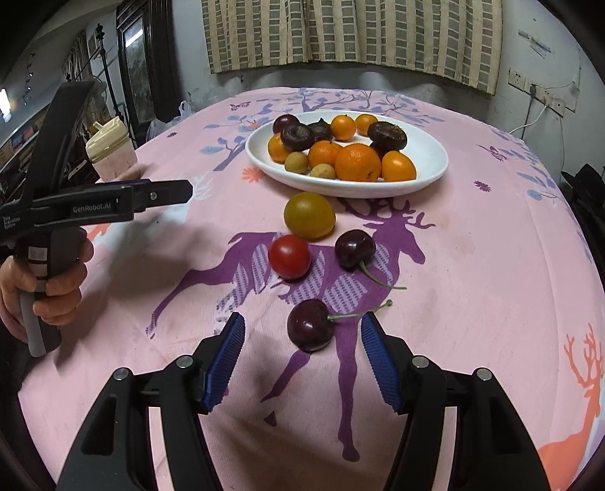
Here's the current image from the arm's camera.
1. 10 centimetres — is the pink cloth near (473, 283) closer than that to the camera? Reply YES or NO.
NO
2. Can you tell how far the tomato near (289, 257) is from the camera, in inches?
It's roughly 6.1 inches from the lens.
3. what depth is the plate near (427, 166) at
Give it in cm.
It's roughly 24.5 centimetres from the lens.
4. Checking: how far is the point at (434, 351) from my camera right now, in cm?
Roughly 12.4 centimetres.
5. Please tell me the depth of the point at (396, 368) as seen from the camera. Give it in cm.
7.4 centimetres.
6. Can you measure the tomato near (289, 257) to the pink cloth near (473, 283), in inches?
About 5.7 inches.
